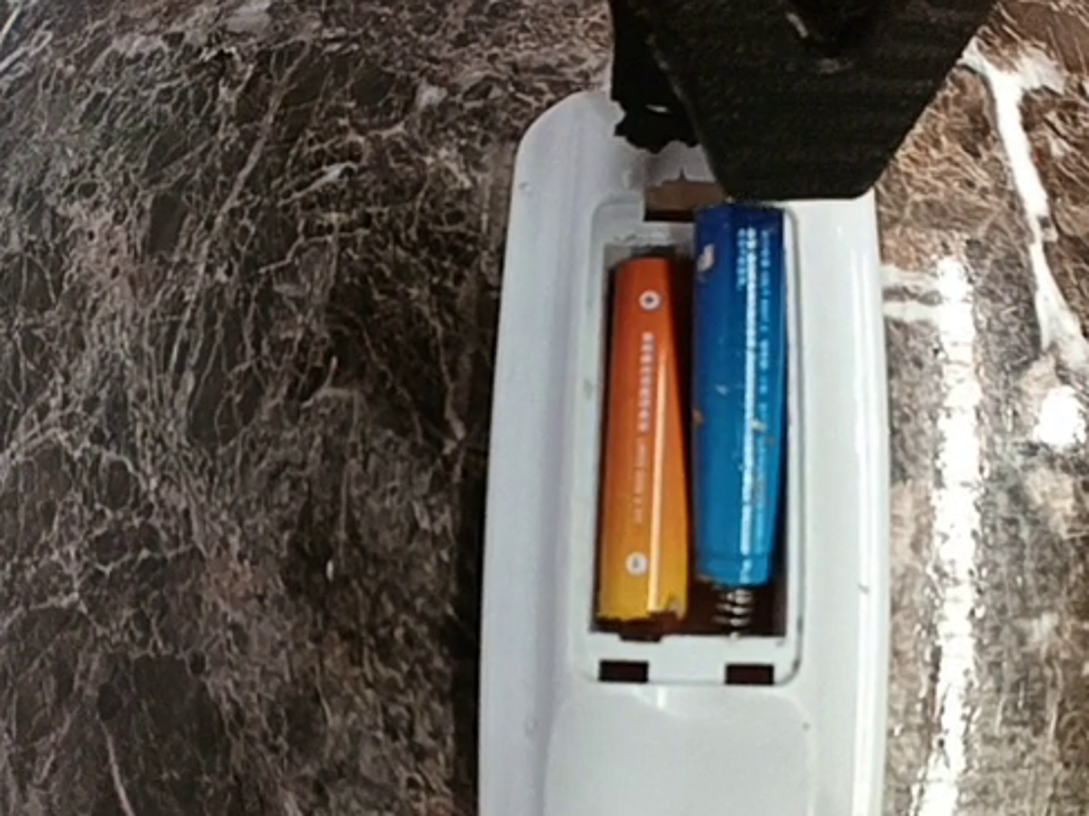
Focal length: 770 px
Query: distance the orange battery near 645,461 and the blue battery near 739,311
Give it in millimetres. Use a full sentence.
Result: As the crow flies, the orange battery near 645,461 to the blue battery near 739,311 is 20 millimetres.
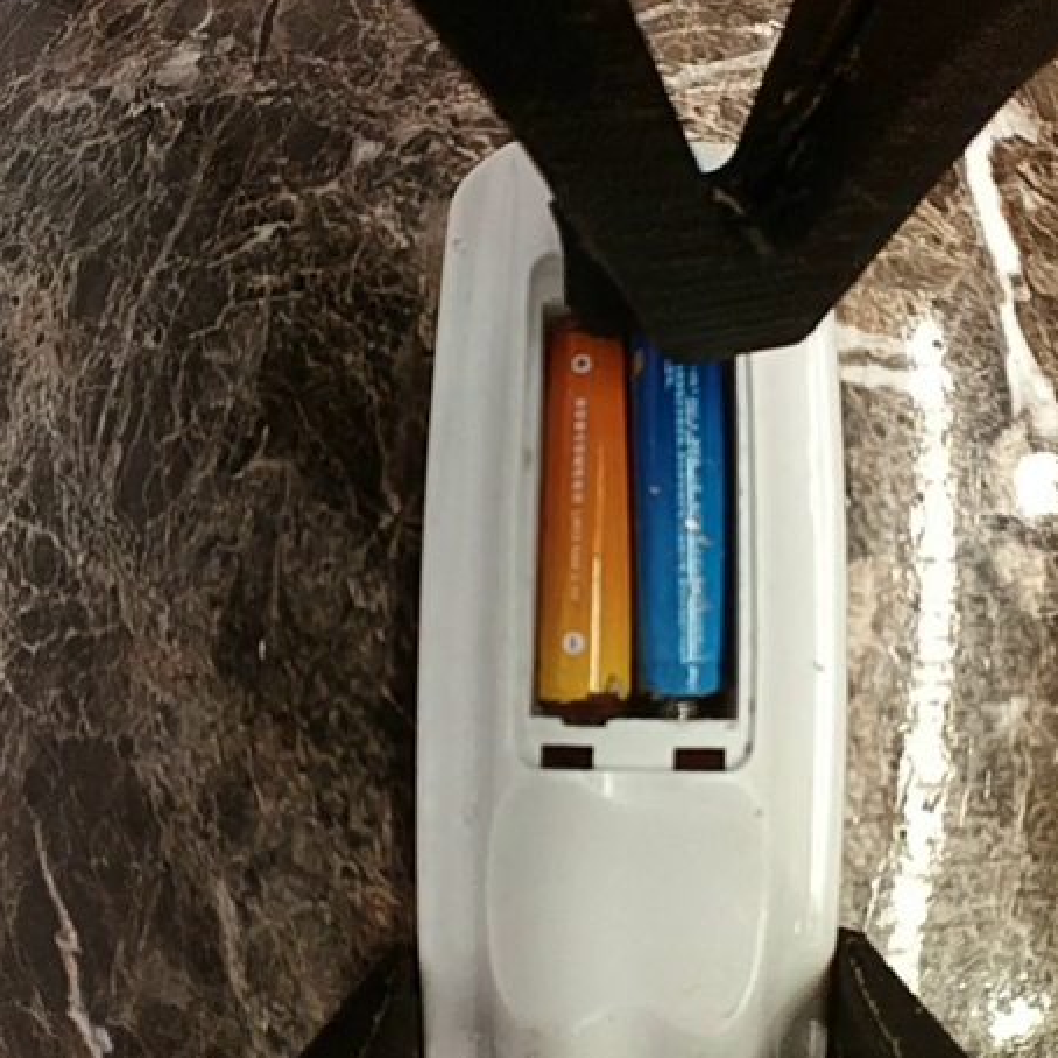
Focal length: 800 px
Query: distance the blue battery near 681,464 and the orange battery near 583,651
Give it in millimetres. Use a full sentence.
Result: As the crow flies, the blue battery near 681,464 to the orange battery near 583,651 is 22 millimetres.
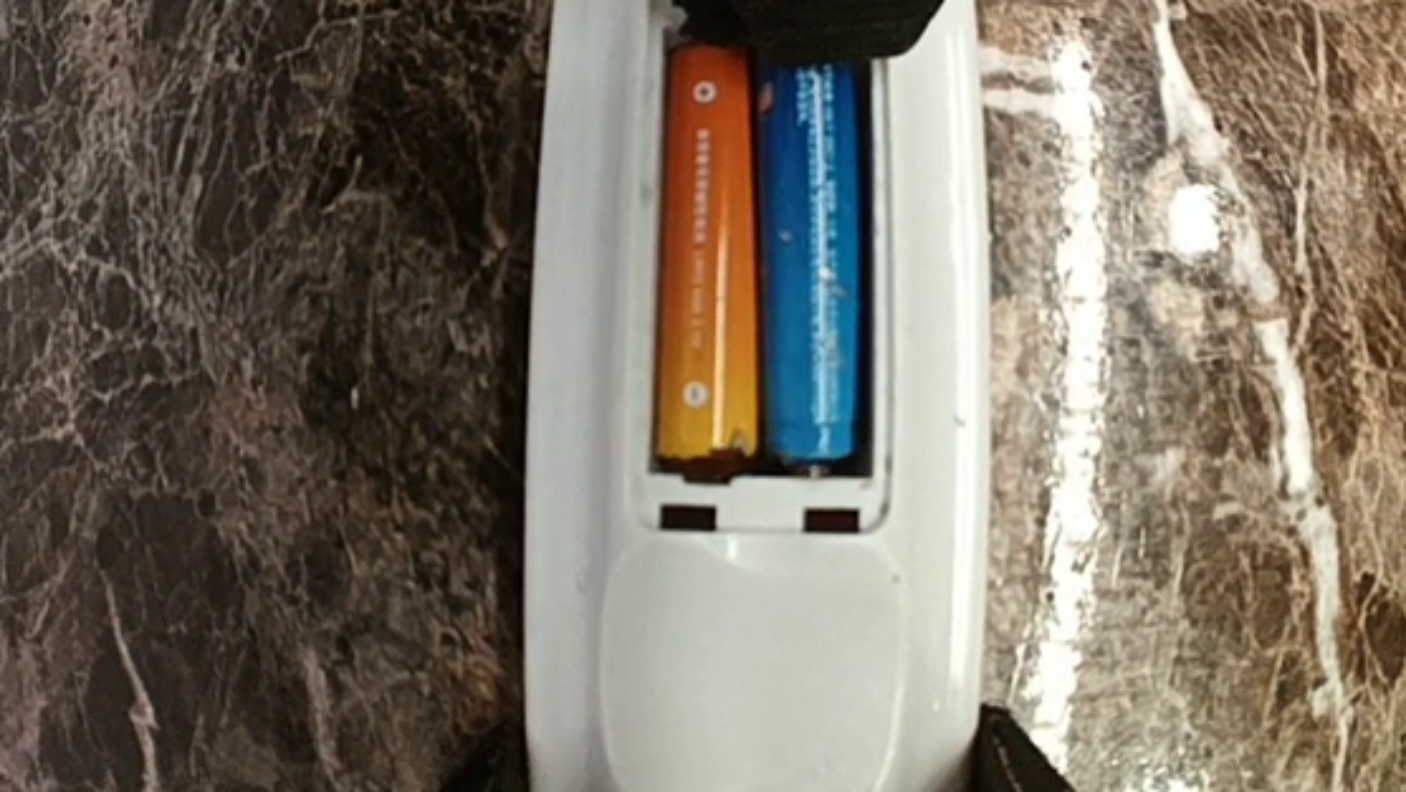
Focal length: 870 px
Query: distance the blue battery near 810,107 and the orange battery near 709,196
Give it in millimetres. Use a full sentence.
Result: As the crow flies, the blue battery near 810,107 to the orange battery near 709,196 is 14 millimetres.
